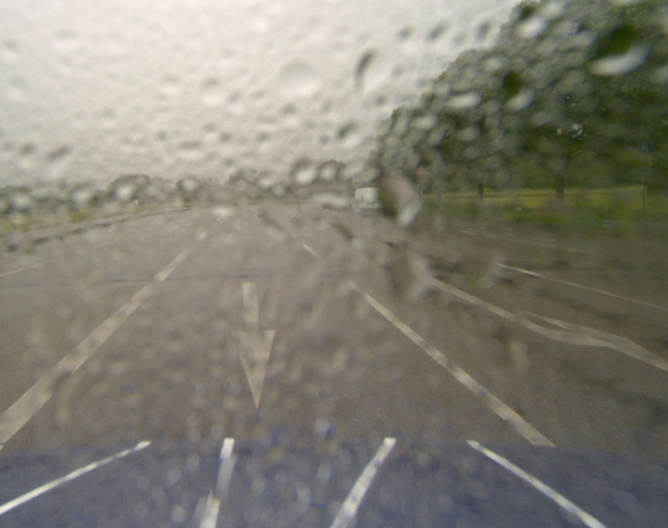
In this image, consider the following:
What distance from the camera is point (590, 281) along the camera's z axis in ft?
31.3

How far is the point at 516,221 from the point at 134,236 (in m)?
16.3

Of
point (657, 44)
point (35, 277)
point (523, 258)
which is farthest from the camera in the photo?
point (657, 44)

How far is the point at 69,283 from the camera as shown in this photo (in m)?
8.85

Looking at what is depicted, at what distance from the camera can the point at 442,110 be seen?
36.3 m

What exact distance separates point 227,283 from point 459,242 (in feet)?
30.3

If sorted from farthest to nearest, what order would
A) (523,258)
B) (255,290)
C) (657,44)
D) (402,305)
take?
1. (657,44)
2. (523,258)
3. (255,290)
4. (402,305)

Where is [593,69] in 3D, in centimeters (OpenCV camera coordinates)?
(976, -769, 2040)

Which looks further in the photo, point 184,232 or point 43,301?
point 184,232

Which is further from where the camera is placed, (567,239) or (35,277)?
(567,239)

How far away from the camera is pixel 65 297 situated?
308 inches

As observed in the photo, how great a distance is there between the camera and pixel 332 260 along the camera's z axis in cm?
1160

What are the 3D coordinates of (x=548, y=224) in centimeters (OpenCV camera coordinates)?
(788, -166, 2061)

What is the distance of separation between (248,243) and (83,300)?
28.0ft

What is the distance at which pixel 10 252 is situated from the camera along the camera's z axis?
14.6 meters

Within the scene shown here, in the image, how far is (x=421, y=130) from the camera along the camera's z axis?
37900 millimetres

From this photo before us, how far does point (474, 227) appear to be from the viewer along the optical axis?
21823 millimetres

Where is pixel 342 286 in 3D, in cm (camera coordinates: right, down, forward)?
(4, 36, 865)

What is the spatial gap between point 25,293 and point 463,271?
27.6ft

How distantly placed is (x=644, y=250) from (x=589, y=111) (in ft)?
47.5

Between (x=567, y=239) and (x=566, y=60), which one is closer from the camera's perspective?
(x=567, y=239)

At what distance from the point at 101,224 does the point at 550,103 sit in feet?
90.2

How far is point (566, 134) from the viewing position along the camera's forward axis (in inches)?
1039
